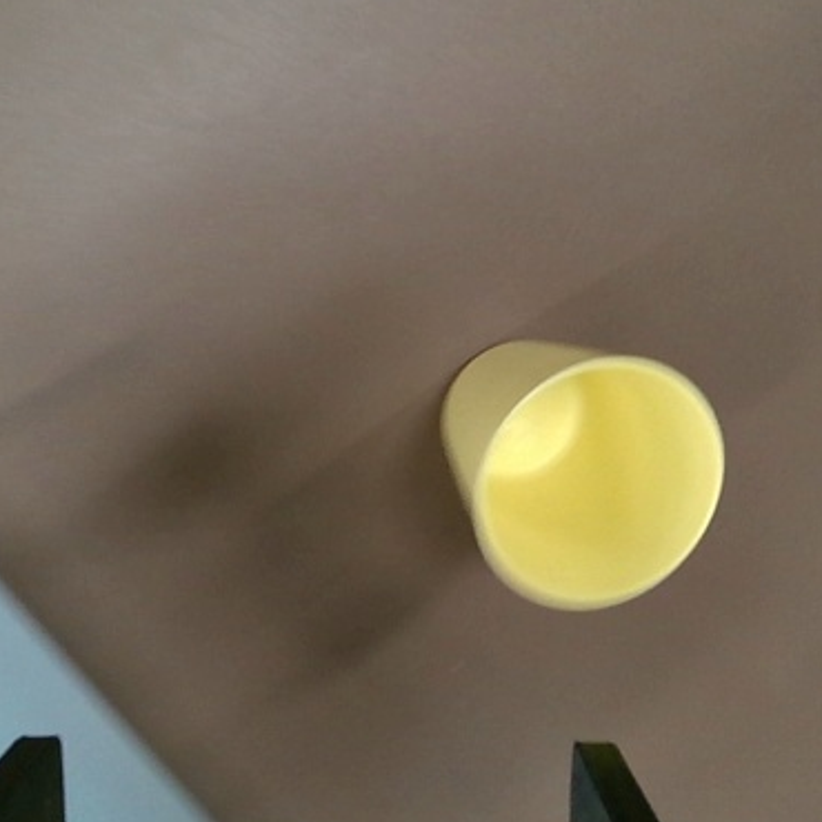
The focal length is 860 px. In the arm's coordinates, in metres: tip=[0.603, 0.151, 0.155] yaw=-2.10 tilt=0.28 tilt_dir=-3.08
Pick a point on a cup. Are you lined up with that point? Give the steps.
Cup: pixel (583, 452)
Where the gripper would land: (276, 458)
Offset right in the picture ≈ 0.118 m
Offset up in the picture ≈ -0.004 m
Picture right, in the arm's axes = (cos(yaw), sin(yaw)) = (cos(-2.10), sin(-2.10)) = (-0.505, -0.863)
Picture up, in the arm's axes = (-sin(yaw), cos(yaw)) = (0.863, -0.505)
Move = offset right * picture right + offset up * picture up = 0.118 * (-0.505, -0.863) + (-0.004) * (0.863, -0.505) = (-0.063, -0.100) m
Target = tip + move = (0.603, 0.151) + (-0.063, -0.100) = (0.540, 0.051) m
Distance to move = sqrt((-0.063)^2 + (-0.100)^2) = 0.118 m
Lined up (within 0.02 m)? 0.118 >= 0.02, so no
